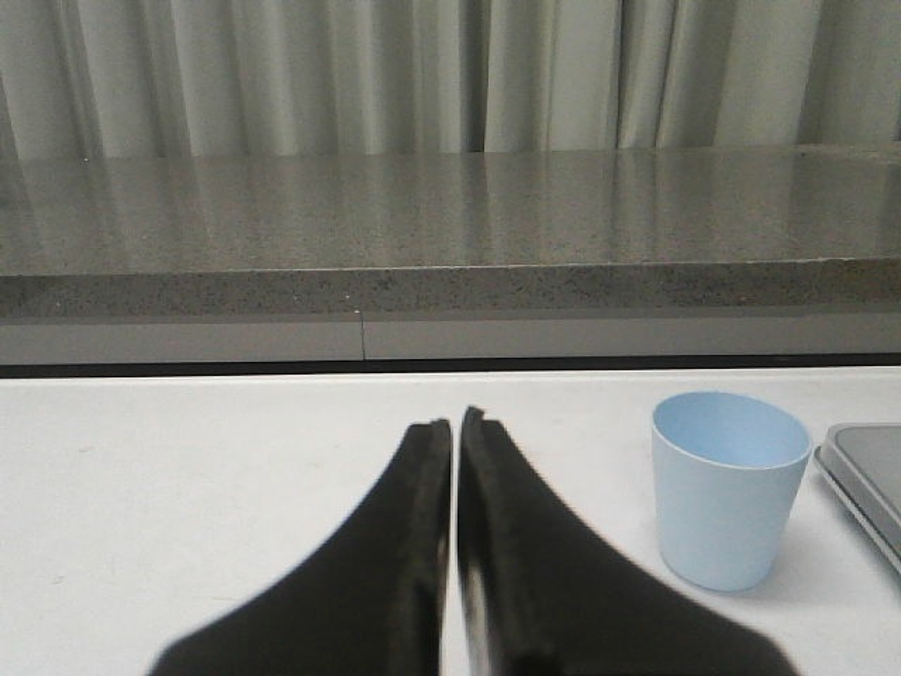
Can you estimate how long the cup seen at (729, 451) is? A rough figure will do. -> Approximately 10 centimeters.
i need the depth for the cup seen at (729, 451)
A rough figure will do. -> Roughly 39 centimeters from the viewpoint.
